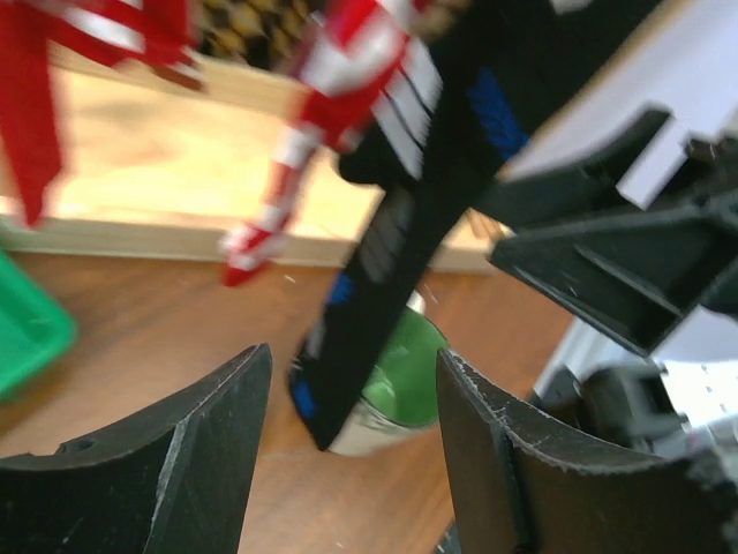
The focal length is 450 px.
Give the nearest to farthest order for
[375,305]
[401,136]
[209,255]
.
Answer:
[401,136] < [375,305] < [209,255]

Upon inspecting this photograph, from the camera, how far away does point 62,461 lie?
0.189 feet

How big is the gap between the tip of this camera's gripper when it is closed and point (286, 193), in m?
0.071

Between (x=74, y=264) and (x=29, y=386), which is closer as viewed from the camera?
(x=29, y=386)

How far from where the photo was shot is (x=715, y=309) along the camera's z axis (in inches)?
8.85

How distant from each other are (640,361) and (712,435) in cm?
8.2

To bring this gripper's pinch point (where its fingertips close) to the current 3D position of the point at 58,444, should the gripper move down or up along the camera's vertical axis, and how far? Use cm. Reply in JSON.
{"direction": "down", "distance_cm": 9.1}

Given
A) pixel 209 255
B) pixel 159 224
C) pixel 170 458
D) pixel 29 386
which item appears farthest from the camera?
pixel 209 255

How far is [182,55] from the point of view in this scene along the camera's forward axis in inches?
14.66

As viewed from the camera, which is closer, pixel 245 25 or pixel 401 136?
pixel 401 136

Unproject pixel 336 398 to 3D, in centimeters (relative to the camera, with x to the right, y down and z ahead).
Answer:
(-2.7, 8.0, 30.4)

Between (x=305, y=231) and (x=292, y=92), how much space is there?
217 millimetres

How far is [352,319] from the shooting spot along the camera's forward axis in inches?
10.74

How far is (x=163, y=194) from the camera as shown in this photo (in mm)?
443

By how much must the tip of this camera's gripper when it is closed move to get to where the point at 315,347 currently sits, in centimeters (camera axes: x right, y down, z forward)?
(-3.5, 2.3, 16.7)

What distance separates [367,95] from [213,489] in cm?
12.7

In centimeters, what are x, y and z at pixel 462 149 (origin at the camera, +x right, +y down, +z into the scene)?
(3.7, -5.6, 19.2)

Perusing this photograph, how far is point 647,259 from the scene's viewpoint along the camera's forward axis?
186mm

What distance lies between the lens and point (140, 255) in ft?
1.327

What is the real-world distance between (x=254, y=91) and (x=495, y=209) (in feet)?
1.283

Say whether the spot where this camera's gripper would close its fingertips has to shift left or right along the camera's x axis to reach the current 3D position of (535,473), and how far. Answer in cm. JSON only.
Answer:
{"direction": "right", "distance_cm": 2.9}

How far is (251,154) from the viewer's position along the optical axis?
20.67 inches

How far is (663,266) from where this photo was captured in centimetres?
18.7

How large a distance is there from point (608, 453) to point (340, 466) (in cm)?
37.1

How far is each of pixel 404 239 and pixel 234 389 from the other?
0.137 metres

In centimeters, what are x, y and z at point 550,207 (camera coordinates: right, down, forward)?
(10.6, -4.5, 27.2)

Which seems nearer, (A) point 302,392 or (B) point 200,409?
(B) point 200,409
